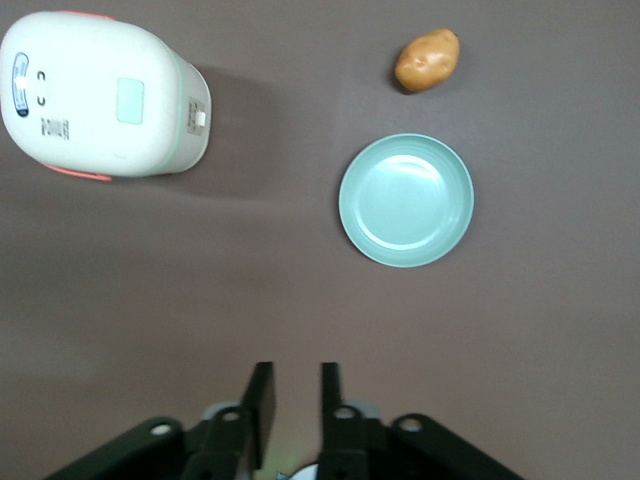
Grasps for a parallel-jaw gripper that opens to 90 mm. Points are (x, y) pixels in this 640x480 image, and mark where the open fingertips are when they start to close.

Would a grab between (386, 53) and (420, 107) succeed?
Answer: No

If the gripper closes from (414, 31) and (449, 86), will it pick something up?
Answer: Yes

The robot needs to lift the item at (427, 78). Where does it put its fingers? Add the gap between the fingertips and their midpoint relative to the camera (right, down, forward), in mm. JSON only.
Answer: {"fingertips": [[414, 32], [438, 92]], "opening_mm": 86, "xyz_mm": [141, -246, 530]}

